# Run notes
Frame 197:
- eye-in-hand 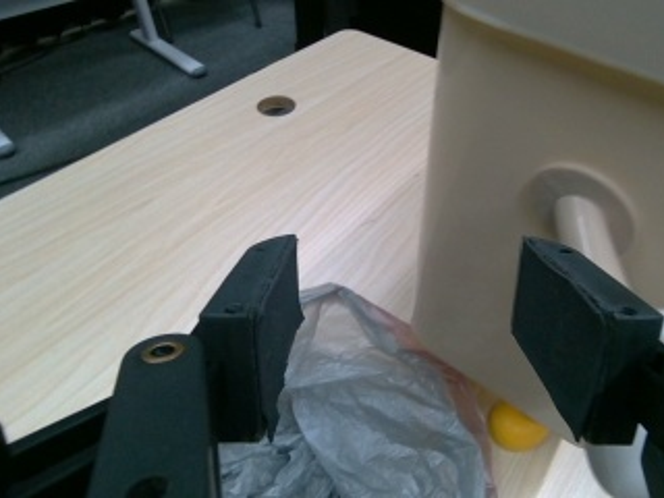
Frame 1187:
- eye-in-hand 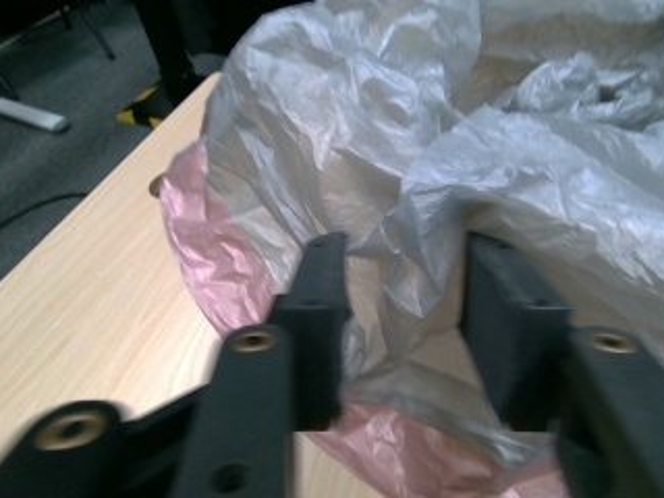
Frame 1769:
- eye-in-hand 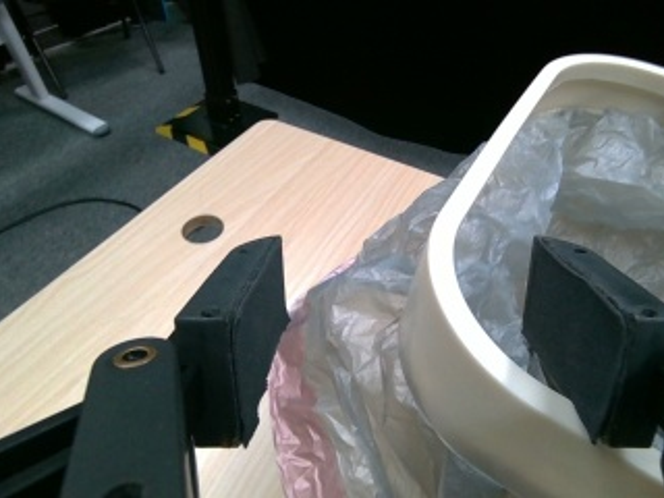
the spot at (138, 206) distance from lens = 151.5cm.
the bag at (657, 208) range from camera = 17.7cm.
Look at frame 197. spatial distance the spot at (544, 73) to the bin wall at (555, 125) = 1.6cm.
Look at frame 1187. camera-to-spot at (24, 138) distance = 173.5cm.
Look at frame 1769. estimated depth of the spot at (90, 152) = 170.6cm.
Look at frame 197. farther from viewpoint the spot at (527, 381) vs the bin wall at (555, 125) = The spot at (527, 381).
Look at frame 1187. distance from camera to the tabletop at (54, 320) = 44.9cm.
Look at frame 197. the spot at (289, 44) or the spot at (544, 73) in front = The spot at (544, 73).
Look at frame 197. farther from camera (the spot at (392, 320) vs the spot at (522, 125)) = The spot at (392, 320).
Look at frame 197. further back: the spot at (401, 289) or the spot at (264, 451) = The spot at (401, 289).
